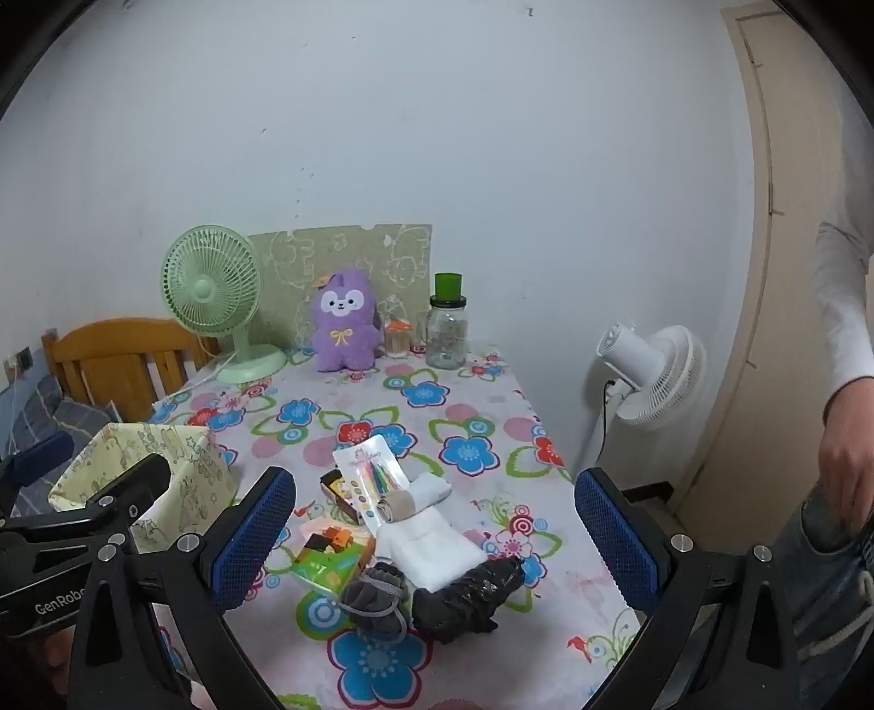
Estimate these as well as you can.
Q1. To reach the green desk fan seen at 211,274, does the purple plush toy seen at 344,306 need to go left or right, judging by the image?
A1. left

Q2. Does the purple plush toy seen at 344,306 stay within the width that fits between gripper fingers opened to 210mm? Reply YES or NO.
A2. YES

